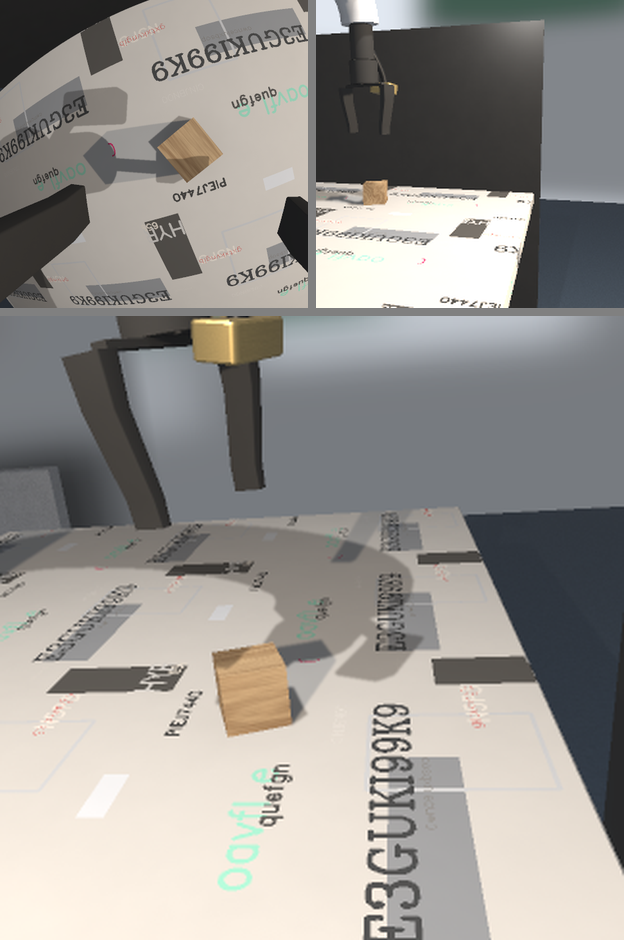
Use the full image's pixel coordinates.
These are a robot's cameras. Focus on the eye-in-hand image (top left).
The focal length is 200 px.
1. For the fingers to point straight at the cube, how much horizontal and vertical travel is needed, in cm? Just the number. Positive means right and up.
(0.3, 0.9)
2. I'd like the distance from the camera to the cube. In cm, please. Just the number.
20.6
